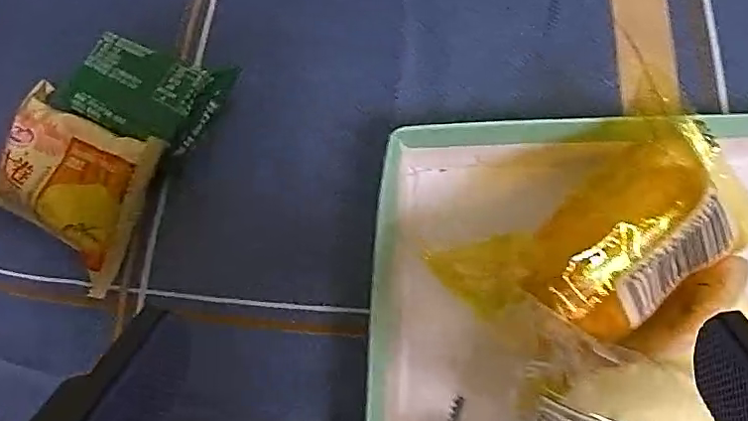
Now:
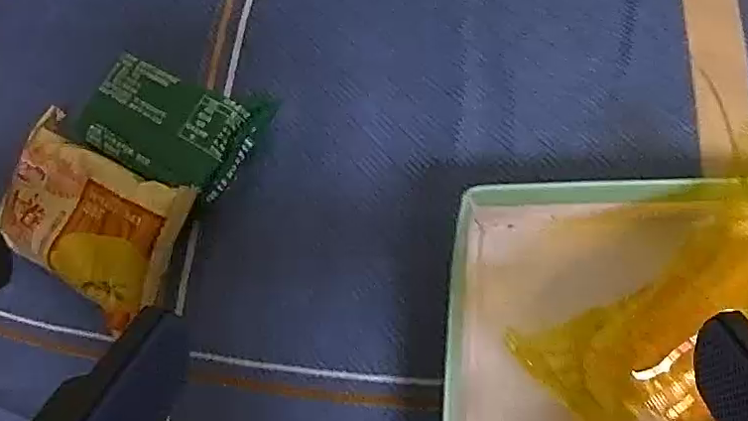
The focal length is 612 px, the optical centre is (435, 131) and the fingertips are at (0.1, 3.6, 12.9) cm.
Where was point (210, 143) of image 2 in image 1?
[178, 103]
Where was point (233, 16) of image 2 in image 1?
out of view
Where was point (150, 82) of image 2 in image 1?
[128, 55]
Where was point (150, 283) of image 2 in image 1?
[123, 225]
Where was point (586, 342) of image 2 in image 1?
[504, 263]
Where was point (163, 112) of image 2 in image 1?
[138, 79]
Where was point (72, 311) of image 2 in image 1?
[54, 259]
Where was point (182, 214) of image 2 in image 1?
[151, 162]
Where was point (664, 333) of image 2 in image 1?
[572, 250]
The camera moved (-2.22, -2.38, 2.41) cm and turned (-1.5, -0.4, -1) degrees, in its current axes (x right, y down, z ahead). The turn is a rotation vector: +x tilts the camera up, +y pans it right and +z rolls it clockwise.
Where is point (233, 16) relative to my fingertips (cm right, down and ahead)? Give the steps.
Match in image 1: out of view, so can't triangulate
Depth ≈ 26.0 cm
Right of the camera ≈ -9.1 cm
Down from the camera ≈ -5.2 cm
Offset = (right, down, depth) - fingertips = (-9.1, -5.2, 26.0) - (0.1, 3.6, 12.9) = (-9.2, -8.8, 13.1) cm
Between the fingers? no
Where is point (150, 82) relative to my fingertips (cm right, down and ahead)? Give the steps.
Match in image 1: (128, 55)
Lens distortion: too large to triangulate
Depth ≈ 22.1 cm
Right of the camera ≈ -11.2 cm
Down from the camera ≈ -1.9 cm
Offset = (right, down, depth) - fingertips = (-11.2, -1.9, 22.1) - (0.1, 3.6, 12.9) = (-11.3, -5.5, 9.2) cm
Between the fingers? no
